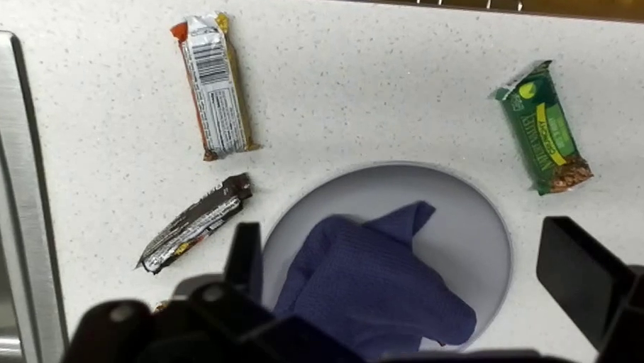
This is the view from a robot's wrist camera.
Distance of the blue cloth at (373, 287) from the lens? Answer: 47.0 centimeters
How far does the camera sit from the green snack bar at (543, 131)? Answer: 47.1 centimeters
Estimate depth: the gray plate at (469, 237). Answer: 53.1 centimeters
Camera-to-brown bar at (195, 223) range? Answer: 47.3 centimeters
Give me the depth of the surface at (401, 118). Answer: 47.6 centimeters
Camera distance of the surface at (86, 37)? Answer: 41.9 centimeters
